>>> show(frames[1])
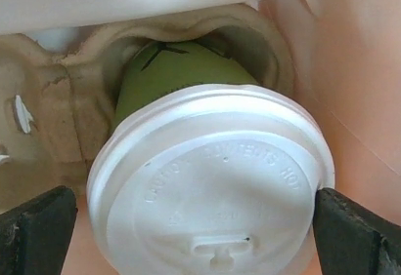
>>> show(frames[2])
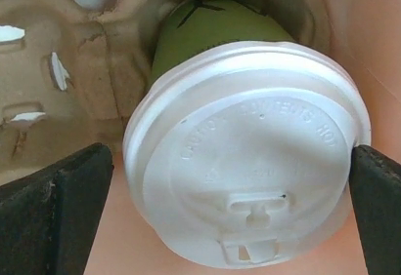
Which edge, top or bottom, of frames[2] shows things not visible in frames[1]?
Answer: bottom
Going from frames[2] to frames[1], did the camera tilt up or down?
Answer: up
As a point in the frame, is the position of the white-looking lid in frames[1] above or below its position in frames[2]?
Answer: below
